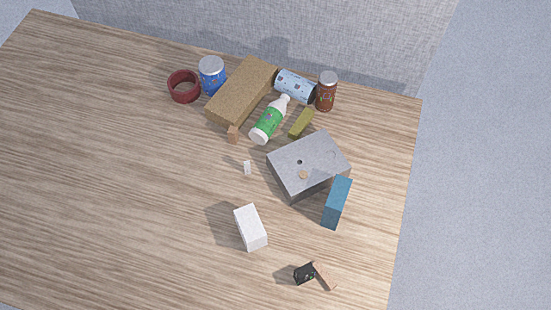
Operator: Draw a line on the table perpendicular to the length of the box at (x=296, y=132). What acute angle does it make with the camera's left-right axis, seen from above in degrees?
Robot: 31 degrees
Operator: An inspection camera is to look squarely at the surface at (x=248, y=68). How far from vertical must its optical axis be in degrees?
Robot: 0 degrees
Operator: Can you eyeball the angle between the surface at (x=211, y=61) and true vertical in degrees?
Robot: 90 degrees
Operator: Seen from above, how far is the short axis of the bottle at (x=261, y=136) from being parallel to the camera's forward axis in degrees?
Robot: 60 degrees
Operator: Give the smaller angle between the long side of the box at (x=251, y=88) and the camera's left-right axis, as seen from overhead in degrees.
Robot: 58 degrees
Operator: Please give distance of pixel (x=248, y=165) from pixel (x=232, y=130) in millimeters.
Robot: 110 mm
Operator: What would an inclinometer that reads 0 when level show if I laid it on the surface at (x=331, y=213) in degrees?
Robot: 89 degrees
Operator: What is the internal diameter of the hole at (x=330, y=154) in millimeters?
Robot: 27 mm
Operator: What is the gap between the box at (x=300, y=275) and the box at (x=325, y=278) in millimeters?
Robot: 7 mm
